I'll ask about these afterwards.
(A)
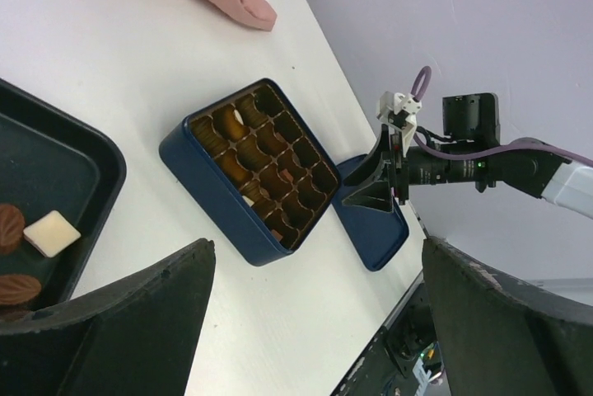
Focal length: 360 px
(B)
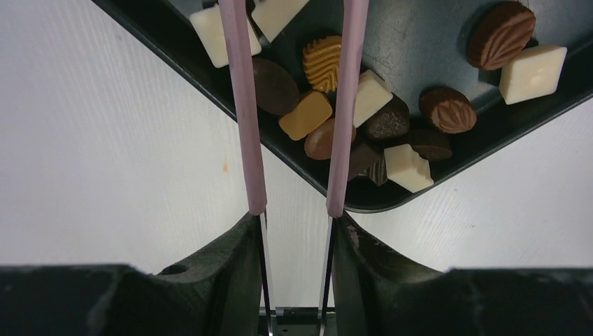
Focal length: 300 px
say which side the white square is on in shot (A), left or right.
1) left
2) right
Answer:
1
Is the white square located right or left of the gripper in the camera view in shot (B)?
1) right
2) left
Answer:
1
